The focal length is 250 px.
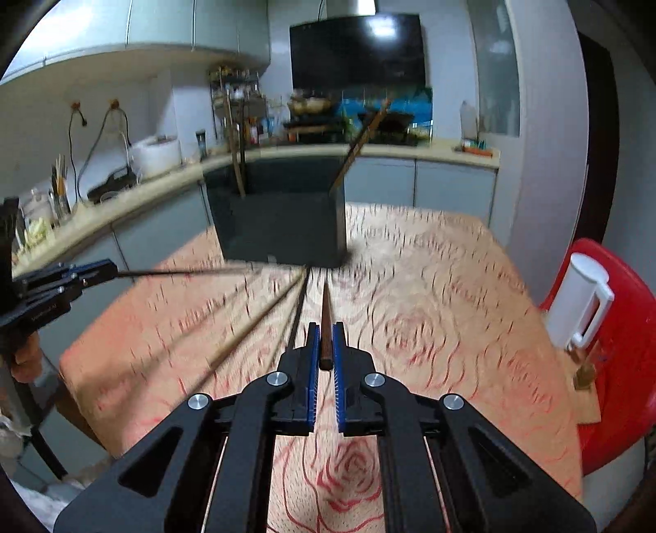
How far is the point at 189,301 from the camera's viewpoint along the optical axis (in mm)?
329

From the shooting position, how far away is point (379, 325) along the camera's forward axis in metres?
0.274

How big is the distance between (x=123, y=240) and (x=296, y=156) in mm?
675

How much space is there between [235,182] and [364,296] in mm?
252

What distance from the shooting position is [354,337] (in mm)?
262

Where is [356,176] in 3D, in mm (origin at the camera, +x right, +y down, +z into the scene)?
(144, -439, 1135)

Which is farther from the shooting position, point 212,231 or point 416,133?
point 416,133

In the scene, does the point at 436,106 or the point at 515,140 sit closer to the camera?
the point at 515,140

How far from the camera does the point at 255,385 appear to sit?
0.244 feet

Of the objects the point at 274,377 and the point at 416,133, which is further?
the point at 416,133

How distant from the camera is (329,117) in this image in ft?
4.000

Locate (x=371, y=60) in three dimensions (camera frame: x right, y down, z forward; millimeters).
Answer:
(272, -1249, 1100)

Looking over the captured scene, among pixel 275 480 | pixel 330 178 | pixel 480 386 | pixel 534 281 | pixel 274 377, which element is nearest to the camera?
pixel 274 377

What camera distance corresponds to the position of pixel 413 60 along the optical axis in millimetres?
1022

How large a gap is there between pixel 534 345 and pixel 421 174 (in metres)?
0.977

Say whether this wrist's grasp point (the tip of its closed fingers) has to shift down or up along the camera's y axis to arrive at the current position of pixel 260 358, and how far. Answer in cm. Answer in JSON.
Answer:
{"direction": "down", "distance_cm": 5.5}

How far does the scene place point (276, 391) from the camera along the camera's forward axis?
2.86 inches

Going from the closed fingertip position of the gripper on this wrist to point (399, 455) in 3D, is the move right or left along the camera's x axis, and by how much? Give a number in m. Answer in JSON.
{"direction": "right", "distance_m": 0.017}

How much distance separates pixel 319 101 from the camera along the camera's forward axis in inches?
45.78

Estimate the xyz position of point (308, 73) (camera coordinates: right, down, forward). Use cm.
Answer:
(-11.2, -125.9, 125.5)

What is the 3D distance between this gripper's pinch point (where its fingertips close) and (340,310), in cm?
17.4

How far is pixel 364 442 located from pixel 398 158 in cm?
110.3

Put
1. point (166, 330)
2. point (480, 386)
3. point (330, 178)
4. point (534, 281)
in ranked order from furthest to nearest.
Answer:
point (534, 281), point (330, 178), point (166, 330), point (480, 386)

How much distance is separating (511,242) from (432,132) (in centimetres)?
95.9

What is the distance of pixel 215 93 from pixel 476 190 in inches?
61.81

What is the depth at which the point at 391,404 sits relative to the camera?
0.218 feet

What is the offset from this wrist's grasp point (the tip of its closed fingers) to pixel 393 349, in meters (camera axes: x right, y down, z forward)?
(0.068, 0.045, 0.114)
